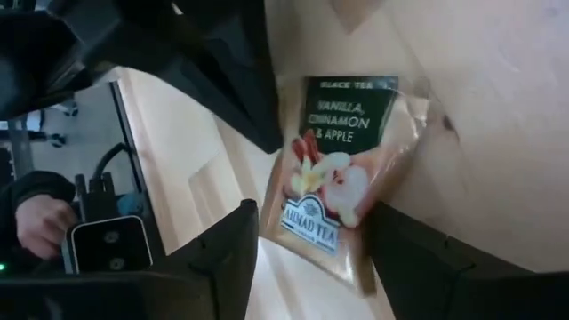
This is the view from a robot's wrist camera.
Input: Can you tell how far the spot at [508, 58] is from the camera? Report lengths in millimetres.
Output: About 75 mm
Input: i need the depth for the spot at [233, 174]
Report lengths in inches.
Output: About 5.8 in
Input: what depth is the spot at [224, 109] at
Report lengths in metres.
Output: About 0.115 m
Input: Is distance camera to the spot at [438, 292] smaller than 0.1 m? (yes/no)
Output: Yes
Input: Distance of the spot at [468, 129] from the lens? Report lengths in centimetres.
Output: About 8.1 cm
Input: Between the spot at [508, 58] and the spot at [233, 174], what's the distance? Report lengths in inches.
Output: About 4.6 in
